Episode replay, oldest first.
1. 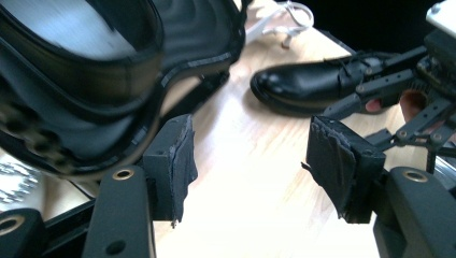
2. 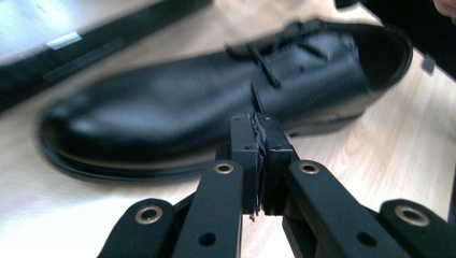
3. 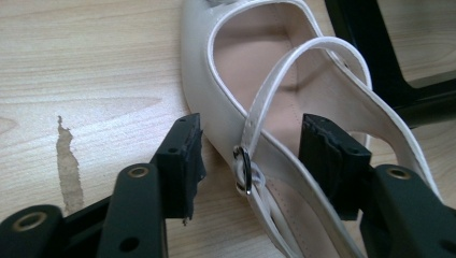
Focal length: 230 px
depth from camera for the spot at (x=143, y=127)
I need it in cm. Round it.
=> 13 cm
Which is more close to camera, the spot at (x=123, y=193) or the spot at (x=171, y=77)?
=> The spot at (x=123, y=193)
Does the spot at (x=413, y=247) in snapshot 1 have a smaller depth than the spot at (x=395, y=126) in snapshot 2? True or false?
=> True
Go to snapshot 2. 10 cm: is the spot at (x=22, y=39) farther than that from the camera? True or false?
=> True
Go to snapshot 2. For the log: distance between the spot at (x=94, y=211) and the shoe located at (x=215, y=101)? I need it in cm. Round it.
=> 11 cm
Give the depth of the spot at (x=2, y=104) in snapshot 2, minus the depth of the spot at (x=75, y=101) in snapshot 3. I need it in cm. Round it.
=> 3 cm
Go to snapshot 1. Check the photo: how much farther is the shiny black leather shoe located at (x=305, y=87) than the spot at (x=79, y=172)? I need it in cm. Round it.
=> 17 cm
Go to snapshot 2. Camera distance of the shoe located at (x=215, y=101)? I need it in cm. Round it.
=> 15 cm
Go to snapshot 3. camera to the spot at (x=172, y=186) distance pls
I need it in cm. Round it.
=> 8 cm
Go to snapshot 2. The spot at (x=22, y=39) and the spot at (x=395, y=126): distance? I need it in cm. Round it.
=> 40 cm
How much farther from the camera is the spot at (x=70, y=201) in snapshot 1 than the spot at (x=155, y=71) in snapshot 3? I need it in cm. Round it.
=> 12 cm
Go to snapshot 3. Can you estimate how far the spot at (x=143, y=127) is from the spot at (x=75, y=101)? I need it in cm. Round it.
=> 4 cm
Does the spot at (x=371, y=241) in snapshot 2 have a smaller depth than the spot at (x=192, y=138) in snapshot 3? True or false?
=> True
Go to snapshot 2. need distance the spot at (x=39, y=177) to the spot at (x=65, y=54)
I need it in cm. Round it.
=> 10 cm
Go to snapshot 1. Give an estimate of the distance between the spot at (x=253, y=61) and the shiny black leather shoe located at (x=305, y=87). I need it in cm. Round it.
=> 12 cm
